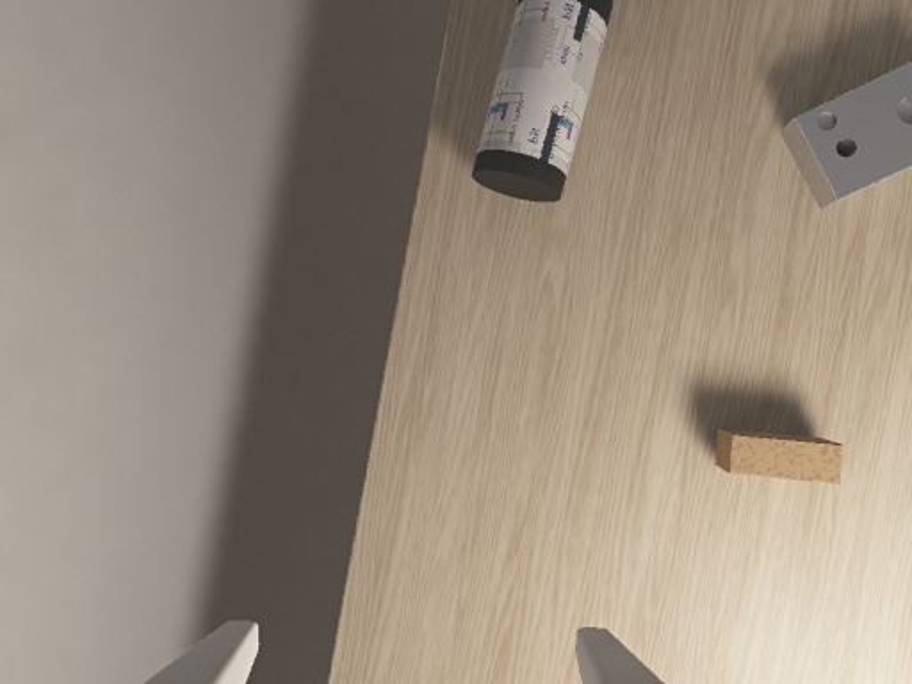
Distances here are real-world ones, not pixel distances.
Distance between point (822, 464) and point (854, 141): 0.22 m
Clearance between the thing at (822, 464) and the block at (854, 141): 0.17 m
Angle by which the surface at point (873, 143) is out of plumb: 90°
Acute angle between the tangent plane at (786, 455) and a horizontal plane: 0°
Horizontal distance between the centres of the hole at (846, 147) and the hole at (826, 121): 0.02 m
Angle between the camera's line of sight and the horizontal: 81°
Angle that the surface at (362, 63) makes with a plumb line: 0°
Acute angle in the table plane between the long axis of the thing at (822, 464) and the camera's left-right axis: 5°
